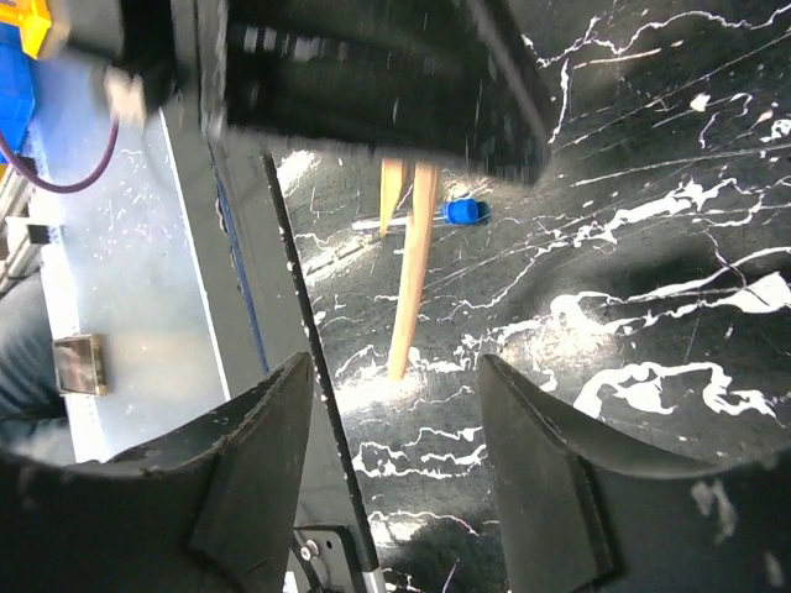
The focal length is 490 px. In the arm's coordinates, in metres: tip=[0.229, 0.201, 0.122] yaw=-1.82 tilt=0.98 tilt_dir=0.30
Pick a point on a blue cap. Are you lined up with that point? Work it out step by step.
Blue cap: at (462, 210)
Where the gripper would land if lowered straight down: (541, 325)
Offset right in the picture ~ -0.038 m
Offset up in the picture ~ 0.059 m
Picture right, in the arm's axes = (cos(yaw), sin(yaw)) = (cos(-1.82), sin(-1.82)) = (-0.247, -0.969)
Picture up, in the arm's axes = (-sin(yaw), cos(yaw)) = (0.969, -0.247)
Move = offset right * picture right + offset up * picture up = -0.038 * (-0.247, -0.969) + 0.059 * (0.969, -0.247) = (0.067, 0.022) m
Target = tip + move = (0.229, 0.201) + (0.067, 0.022) = (0.296, 0.223) m
Length of the move = sqrt(0.067**2 + 0.022**2) = 0.071 m
Lined up (within 0.02 m)? 0.071 >= 0.02, so no
